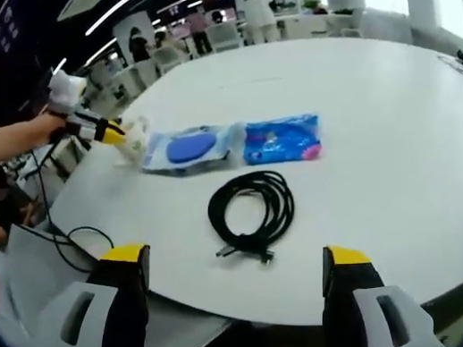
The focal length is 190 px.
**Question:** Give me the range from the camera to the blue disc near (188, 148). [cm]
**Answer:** I'd say 35.8 cm.

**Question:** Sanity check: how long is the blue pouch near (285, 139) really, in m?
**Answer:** Around 0.121 m, longest side.

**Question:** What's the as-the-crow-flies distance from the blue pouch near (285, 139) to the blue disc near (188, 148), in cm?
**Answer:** approx 18.2 cm

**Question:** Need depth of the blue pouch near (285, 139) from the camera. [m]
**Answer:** I'd estimate 0.303 m.

